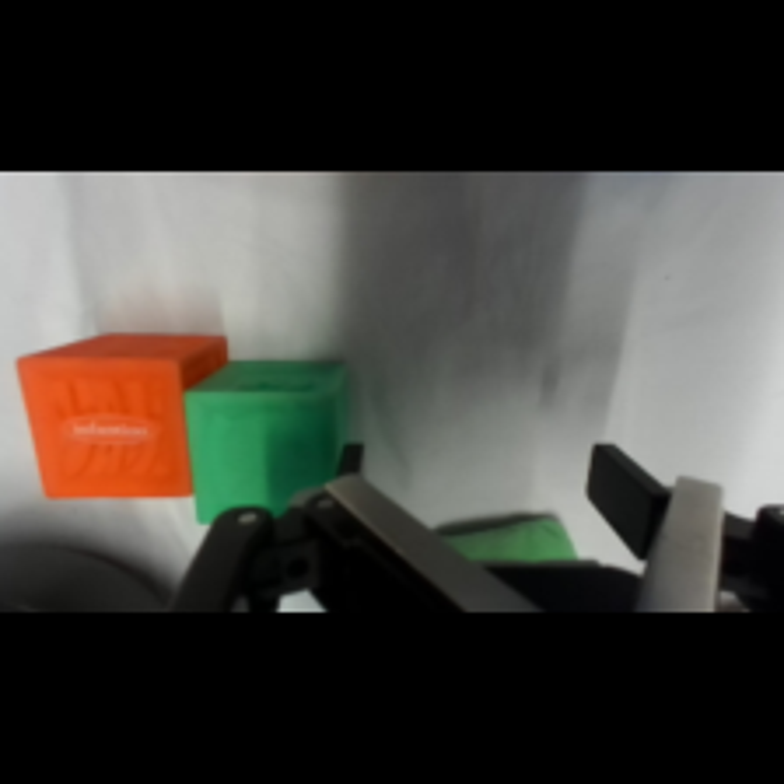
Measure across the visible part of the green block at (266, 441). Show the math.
True size ≈ 5.5 cm
Edge pixels: (190, 441), (344, 441)
Apparent size = 344 - 190 = 154 px
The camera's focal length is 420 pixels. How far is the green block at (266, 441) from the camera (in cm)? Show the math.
Distance = focal length · true size / apparent size = 420 · 5.5 / 154 = 15.0 cm
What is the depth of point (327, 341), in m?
0.193
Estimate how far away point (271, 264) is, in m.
0.183
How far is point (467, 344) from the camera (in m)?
0.197
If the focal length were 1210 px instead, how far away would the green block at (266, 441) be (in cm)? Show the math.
Distance = focal length · true size / apparent size = 1210 · 5.5 / 154 = 43.2 cm
